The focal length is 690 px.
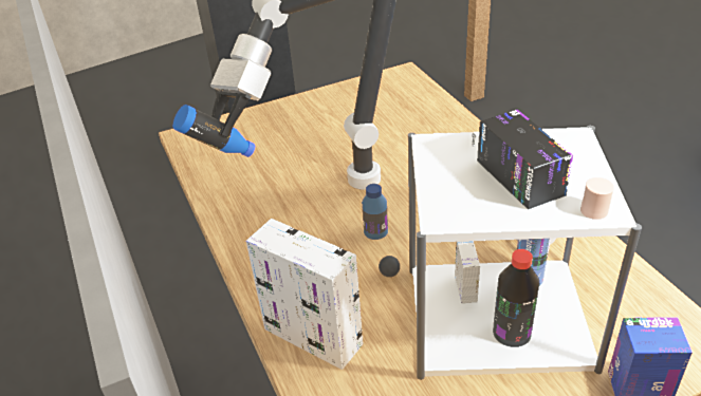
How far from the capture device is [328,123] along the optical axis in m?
1.687

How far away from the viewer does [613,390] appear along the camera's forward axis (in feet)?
3.438

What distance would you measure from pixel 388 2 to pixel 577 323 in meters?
0.651

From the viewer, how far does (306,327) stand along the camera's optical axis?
3.625ft

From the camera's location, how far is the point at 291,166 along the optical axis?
155.7cm

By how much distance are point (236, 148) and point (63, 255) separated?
61.62 inches

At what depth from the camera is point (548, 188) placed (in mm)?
918

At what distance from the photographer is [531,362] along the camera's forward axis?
108.3 cm

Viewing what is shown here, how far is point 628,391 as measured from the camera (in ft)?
3.289

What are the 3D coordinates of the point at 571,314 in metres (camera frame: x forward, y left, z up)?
(1.154, -0.373, -0.196)

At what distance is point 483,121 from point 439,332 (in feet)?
1.228

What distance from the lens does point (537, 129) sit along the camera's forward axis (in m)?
0.950

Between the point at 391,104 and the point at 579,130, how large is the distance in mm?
730

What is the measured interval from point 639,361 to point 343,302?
43.0cm

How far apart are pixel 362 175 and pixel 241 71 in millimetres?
350

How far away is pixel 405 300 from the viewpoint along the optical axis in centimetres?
122.2

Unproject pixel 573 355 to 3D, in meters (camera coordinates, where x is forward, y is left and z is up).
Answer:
(1.088, -0.355, -0.250)

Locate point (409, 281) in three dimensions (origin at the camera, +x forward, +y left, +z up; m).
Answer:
(1.257, -0.108, -0.152)
